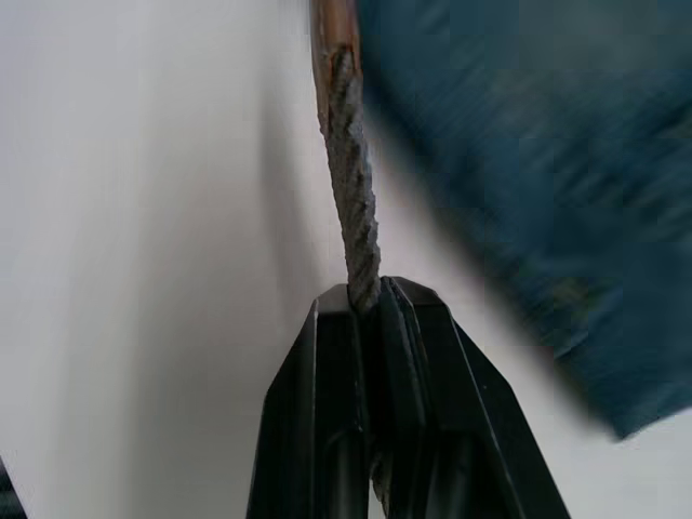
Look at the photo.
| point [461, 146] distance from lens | 144 millimetres |
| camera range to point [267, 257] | 157 millimetres |
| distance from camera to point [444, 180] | 145 millimetres |
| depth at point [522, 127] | 147 millimetres |
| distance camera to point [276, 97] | 172 millimetres |
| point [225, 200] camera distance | 164 millimetres |
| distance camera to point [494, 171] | 142 millimetres |
